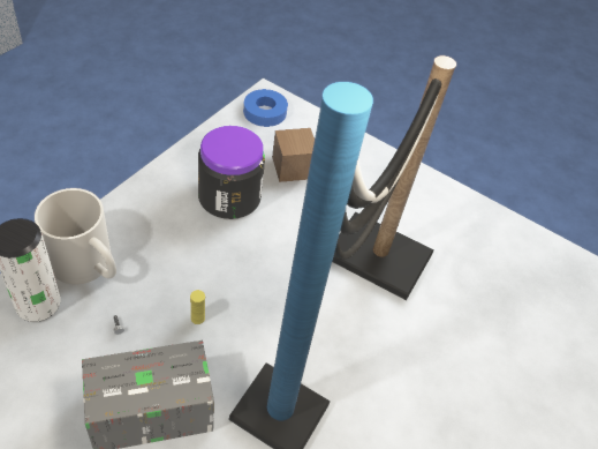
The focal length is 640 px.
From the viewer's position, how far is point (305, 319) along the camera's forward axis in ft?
1.751

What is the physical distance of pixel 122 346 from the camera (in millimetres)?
734

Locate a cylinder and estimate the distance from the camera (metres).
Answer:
[197, 306], 0.734 metres

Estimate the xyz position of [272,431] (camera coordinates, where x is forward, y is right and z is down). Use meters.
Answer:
(0.678, -0.028, 0.216)

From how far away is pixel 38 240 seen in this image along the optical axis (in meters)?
0.656

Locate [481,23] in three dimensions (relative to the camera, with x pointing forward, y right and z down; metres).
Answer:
(2.423, 0.669, -0.741)

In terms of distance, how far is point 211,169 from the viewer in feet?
2.661

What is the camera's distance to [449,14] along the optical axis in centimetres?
244.4

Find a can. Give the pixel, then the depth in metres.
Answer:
(25,269), 0.660 metres

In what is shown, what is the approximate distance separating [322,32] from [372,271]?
5.351 feet

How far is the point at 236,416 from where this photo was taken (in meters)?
0.684

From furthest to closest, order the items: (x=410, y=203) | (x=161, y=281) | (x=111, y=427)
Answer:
1. (x=410, y=203)
2. (x=161, y=281)
3. (x=111, y=427)

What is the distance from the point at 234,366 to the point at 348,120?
1.442 ft

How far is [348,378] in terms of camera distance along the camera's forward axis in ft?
2.446

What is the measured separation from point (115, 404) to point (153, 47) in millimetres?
1725

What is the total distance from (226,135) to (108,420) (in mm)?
391

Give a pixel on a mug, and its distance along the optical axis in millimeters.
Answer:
[81,249], 733 millimeters

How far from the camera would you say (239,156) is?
0.813 meters

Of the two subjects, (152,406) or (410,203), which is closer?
(152,406)

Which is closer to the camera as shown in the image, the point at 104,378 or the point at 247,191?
the point at 104,378
